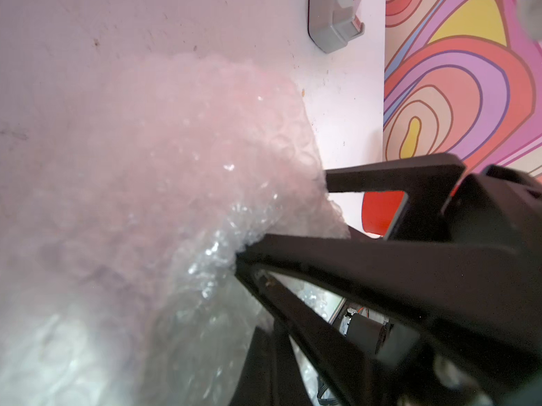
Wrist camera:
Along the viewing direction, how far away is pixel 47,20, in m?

It's about 0.09 m away.

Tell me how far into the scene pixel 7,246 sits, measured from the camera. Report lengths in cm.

About 9 cm from the camera.

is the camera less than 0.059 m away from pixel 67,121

no

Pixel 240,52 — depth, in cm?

17 cm, roughly.

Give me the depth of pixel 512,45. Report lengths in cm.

Looks like 38 cm.

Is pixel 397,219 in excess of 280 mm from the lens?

no

